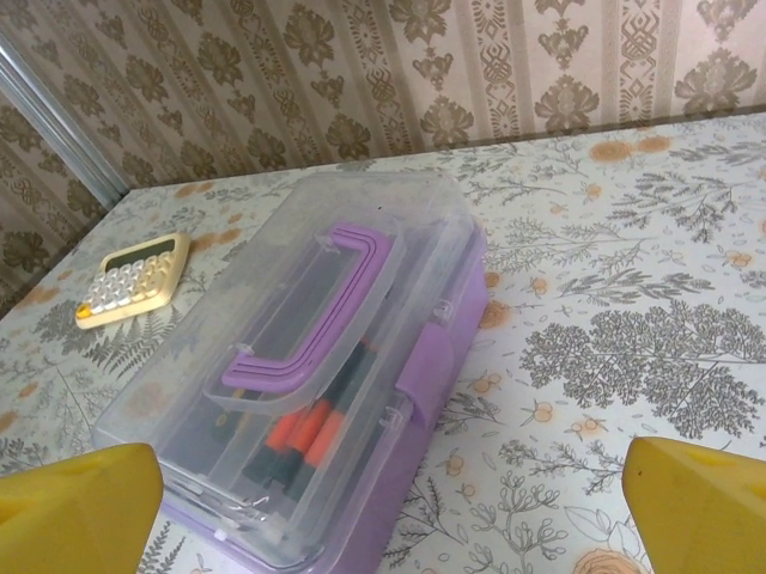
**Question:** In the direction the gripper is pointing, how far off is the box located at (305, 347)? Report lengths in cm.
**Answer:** 14.5

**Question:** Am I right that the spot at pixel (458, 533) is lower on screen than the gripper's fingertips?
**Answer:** yes

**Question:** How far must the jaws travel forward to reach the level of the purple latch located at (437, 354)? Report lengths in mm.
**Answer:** 170

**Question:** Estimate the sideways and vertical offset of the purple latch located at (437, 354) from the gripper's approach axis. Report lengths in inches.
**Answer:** right: 1.2; down: 3.4

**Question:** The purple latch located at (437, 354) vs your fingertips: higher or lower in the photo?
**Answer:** higher

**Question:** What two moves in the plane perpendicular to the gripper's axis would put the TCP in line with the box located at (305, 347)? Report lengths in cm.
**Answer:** left: 4.3; down: 6.4

